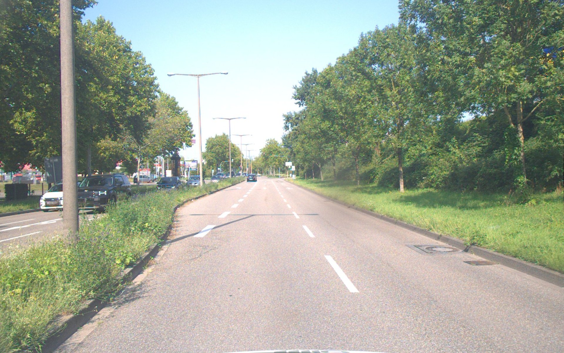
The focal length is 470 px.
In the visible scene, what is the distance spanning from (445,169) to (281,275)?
21425 mm

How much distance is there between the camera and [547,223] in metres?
10.7

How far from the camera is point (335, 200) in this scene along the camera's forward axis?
30204mm

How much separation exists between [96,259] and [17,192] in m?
42.9

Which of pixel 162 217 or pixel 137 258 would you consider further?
pixel 162 217

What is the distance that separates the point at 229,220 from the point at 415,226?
259 inches

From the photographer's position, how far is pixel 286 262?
8.46 m

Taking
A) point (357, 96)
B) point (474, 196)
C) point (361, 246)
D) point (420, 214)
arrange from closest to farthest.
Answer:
point (361, 246) < point (420, 214) < point (474, 196) < point (357, 96)

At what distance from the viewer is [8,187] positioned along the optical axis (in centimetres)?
4171

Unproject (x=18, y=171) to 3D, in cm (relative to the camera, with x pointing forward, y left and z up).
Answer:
(4701, 2654, 22)

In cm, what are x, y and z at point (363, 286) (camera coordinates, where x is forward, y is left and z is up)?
(671, -108, -153)

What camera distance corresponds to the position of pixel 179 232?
515 inches

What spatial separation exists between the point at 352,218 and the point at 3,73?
16868mm

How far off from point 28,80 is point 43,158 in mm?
11129

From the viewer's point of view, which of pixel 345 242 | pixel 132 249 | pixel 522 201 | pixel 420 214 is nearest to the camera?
pixel 132 249

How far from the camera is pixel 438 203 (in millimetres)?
19858

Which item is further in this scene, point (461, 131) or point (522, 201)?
point (461, 131)

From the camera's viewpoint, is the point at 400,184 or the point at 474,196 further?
the point at 400,184

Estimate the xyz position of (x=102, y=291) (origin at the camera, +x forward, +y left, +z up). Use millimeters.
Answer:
(5378, 2091, -1277)

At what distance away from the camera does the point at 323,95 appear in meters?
43.5

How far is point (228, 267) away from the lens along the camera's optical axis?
813 cm

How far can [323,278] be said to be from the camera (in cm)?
726

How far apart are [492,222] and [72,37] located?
10510mm
